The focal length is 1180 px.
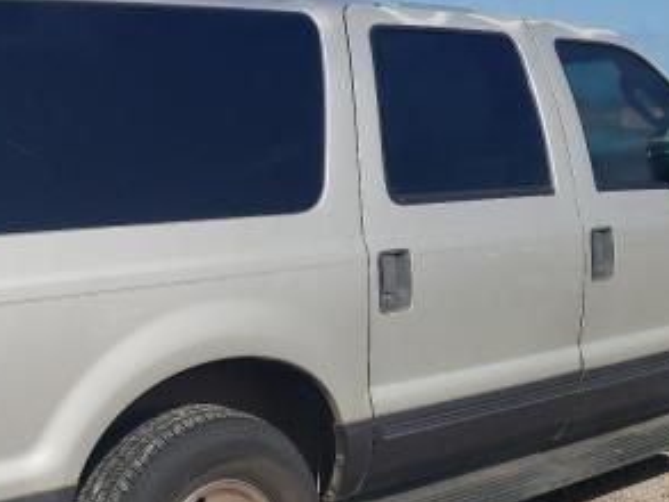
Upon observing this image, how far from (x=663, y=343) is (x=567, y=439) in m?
0.58

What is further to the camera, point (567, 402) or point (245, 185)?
point (567, 402)

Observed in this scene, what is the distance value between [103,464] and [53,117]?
92cm

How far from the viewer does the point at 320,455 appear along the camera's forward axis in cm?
375

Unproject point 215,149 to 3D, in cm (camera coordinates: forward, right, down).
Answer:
(337, -34, -29)

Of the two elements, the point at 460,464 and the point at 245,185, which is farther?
the point at 460,464

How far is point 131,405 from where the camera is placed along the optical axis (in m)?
3.15

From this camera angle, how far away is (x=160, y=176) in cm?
321

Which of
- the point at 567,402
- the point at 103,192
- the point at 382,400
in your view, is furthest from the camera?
the point at 567,402

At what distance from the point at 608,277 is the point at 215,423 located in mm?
1872

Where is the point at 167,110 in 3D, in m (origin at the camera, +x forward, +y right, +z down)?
(3.28, -0.46, -0.39)

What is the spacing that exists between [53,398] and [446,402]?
150 centimetres

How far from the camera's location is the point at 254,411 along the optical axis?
3.67m

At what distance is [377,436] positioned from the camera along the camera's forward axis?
3.74 meters

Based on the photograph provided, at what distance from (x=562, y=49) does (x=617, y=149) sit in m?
0.44

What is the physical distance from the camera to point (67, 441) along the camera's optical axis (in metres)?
2.92

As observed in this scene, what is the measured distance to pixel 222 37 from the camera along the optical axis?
3507mm

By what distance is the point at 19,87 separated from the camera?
9.74ft

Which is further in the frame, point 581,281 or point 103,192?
point 581,281

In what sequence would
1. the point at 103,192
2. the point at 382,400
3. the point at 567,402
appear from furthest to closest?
the point at 567,402 > the point at 382,400 > the point at 103,192

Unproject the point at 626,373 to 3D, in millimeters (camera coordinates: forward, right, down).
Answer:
(4658, 1109, 473)

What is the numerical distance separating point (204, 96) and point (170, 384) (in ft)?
2.71

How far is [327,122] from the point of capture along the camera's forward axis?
3645 mm
